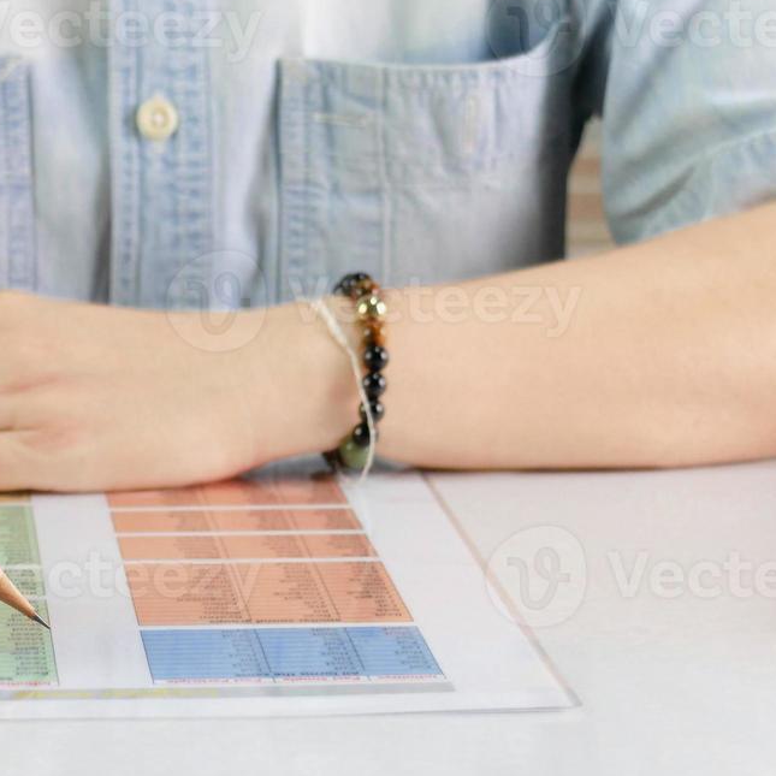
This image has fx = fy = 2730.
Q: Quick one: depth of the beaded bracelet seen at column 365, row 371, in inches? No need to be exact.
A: 31 inches from the camera.
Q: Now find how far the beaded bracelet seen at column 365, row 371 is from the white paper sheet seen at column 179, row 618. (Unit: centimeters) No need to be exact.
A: That's roughly 14 centimeters.
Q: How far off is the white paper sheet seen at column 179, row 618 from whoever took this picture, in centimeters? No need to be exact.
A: 67 centimeters.
